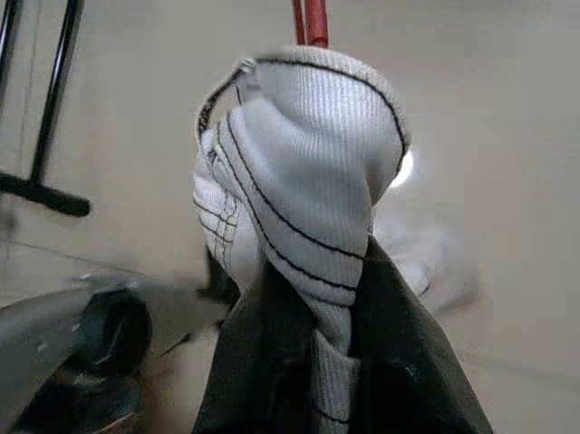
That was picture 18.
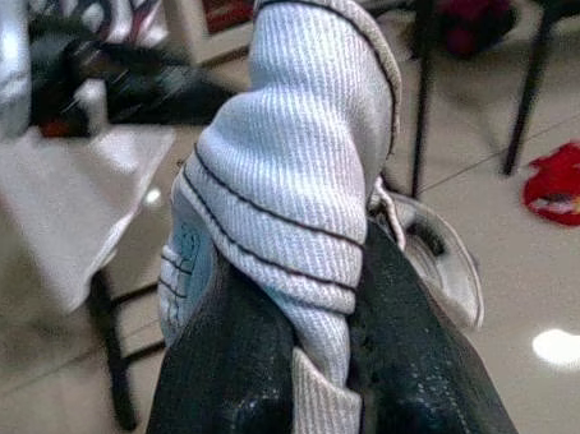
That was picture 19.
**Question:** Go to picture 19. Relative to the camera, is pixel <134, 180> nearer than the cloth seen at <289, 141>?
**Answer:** no

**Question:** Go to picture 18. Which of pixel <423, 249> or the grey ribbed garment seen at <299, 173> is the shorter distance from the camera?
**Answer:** the grey ribbed garment seen at <299, 173>

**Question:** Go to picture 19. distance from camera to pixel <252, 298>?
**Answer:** 2.5in

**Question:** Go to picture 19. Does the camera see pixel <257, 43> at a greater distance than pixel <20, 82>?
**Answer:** no

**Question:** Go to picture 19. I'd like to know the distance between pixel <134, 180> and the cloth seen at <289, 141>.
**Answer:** 34.4in

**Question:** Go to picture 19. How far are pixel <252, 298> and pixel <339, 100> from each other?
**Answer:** 1.1in

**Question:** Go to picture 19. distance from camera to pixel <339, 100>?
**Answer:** 2.8in

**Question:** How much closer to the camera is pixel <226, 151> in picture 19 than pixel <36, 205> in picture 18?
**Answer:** 28.9in

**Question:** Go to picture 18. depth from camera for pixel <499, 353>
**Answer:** 23.1in

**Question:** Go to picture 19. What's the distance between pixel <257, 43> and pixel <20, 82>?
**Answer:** 7.5in

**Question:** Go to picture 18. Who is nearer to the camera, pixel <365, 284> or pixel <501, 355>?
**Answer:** pixel <365, 284>

